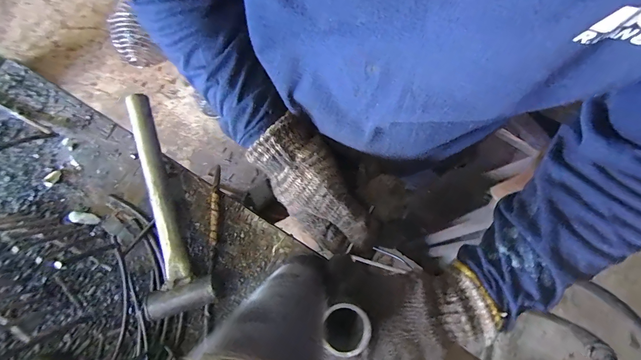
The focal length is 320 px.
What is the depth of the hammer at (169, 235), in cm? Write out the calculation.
Edges: (145, 95), (165, 318)
Real size parallel to the image plane ≈ 25.0 cm
Apparent size = sqrt((165 - 145)^2 + (318 - 95)^2) = 224 px
Distance = focal length * real size / apparent size = 320 * 25.0 / 224 = 35.7 cm
